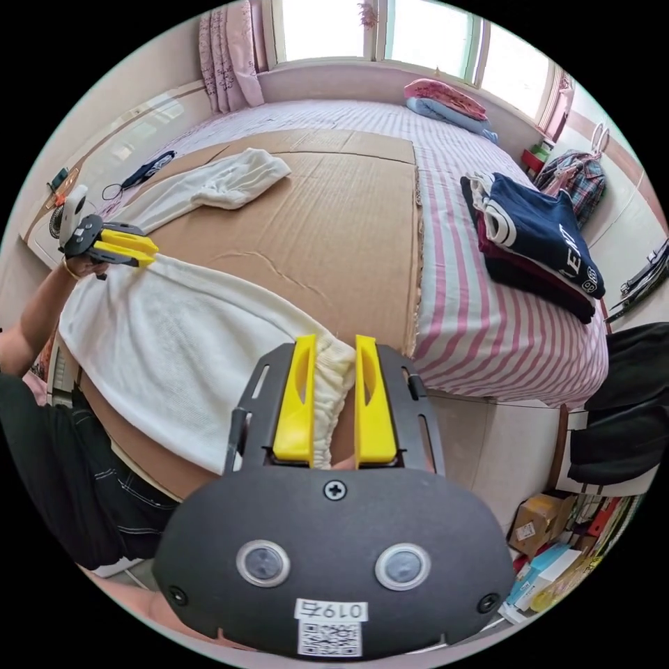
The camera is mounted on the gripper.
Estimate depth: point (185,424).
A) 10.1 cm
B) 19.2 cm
B)
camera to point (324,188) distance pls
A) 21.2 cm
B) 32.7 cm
B)
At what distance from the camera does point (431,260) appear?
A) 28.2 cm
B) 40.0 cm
A)
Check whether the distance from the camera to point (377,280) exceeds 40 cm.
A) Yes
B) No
B)
